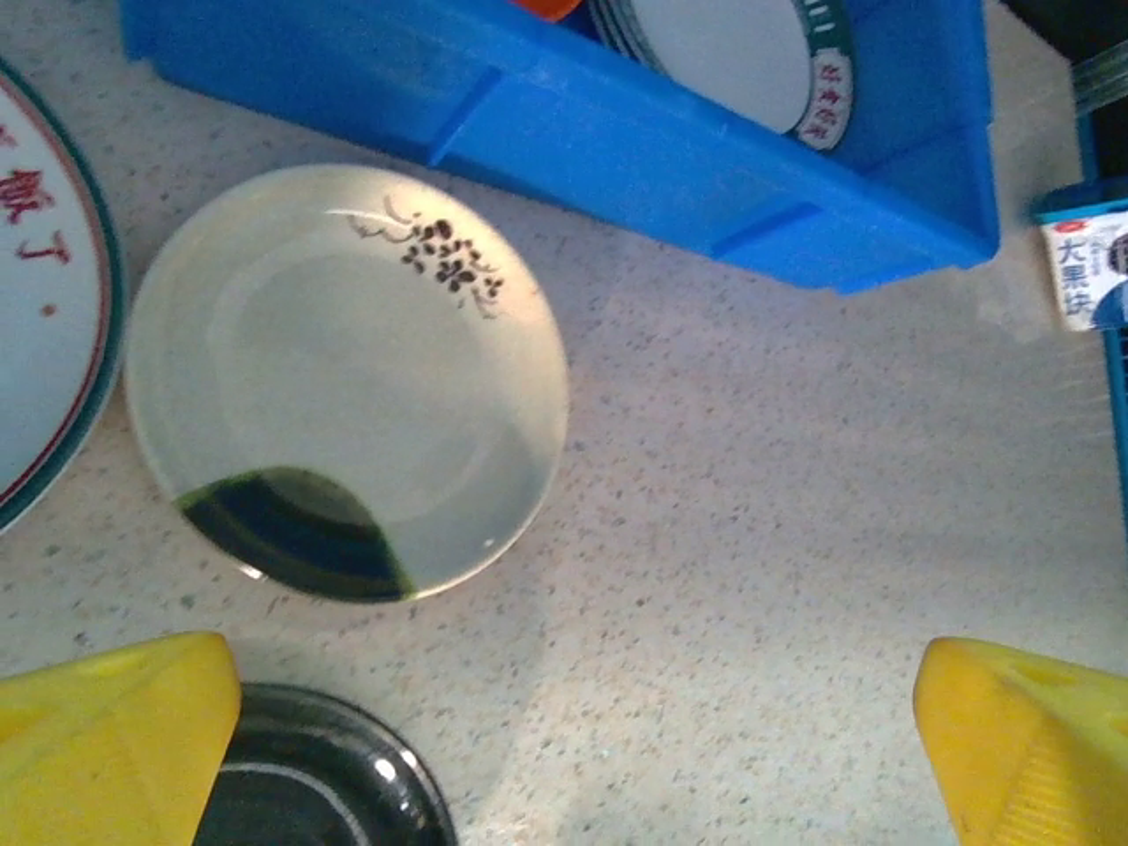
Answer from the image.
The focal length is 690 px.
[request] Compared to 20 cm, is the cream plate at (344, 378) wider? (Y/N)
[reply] N
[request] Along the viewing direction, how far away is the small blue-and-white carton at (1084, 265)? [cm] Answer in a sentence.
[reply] The picture puts the small blue-and-white carton at (1084, 265) at a depth of 53.7 cm.
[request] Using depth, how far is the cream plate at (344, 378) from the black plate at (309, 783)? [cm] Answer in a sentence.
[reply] In the real scene, the cream plate at (344, 378) and the black plate at (309, 783) are separated by 13.1 cm, point to point.
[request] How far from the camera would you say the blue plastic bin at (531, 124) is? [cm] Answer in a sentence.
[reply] The estimated depth of the blue plastic bin at (531, 124) from the camera is 23.7 cm.
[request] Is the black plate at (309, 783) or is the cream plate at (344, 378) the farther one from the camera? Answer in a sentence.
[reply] Between the black plate at (309, 783) and the cream plate at (344, 378), the greater distance from the camera belongs to the cream plate.
